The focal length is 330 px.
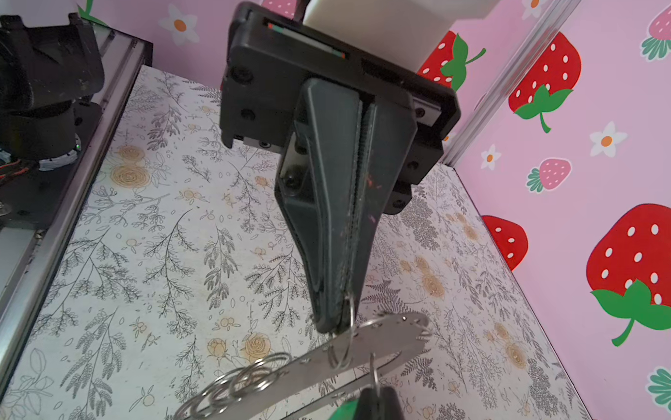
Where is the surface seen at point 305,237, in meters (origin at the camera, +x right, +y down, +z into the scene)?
(-0.012, 0.011, 0.141)

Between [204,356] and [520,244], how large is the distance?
644 millimetres

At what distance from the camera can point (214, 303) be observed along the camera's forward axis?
0.37m

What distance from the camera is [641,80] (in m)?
0.52

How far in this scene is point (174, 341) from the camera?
33.3 centimetres

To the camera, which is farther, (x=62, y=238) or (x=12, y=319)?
(x=62, y=238)

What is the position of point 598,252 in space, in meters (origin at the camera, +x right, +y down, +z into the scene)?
(0.480, 0.073, 0.534)

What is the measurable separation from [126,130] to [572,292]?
775mm

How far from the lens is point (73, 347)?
0.995ft

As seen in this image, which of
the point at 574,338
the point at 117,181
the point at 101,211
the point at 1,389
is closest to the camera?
the point at 1,389

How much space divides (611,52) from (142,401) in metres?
0.87

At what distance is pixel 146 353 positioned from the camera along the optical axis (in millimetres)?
318

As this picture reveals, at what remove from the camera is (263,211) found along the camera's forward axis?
49.0 cm

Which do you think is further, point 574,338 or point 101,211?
point 574,338

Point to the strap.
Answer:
[281,388]

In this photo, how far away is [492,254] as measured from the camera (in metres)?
0.67

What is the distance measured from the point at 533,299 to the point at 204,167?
655mm

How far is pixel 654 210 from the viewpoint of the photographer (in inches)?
18.45
